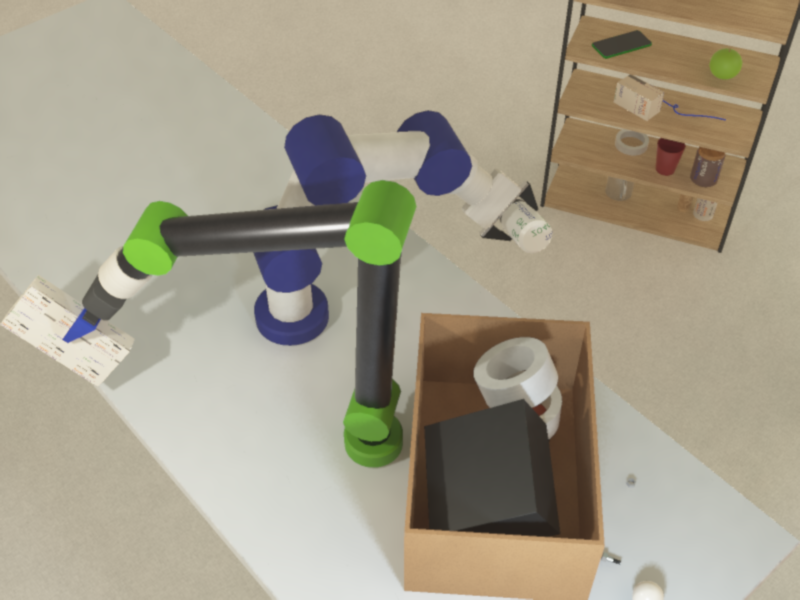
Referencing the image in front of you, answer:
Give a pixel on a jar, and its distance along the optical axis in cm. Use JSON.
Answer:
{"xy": [526, 227], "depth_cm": 179.0}

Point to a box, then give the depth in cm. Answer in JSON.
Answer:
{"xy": [491, 473], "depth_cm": 140.4}

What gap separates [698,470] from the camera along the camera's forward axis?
1.602 meters

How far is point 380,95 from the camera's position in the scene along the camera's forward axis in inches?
143.23

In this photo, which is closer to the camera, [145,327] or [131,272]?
[131,272]

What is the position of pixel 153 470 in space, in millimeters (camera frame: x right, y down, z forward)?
(-627, 434, 2617)

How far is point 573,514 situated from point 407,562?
291mm

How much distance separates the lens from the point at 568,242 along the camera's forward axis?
315.4 cm

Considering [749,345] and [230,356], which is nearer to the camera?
[230,356]

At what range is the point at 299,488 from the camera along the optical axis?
1.582 metres

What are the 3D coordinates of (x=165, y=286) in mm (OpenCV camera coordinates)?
(-424, -24, 1860)

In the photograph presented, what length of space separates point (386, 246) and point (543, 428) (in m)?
0.418

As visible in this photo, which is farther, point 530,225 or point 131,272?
point 530,225

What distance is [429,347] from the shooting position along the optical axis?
1646mm

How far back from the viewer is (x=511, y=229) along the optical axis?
182.7 centimetres

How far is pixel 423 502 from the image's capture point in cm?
156.2

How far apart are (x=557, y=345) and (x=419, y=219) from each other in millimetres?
1645

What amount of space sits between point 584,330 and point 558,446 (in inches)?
7.57

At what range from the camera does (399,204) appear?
1.241 m
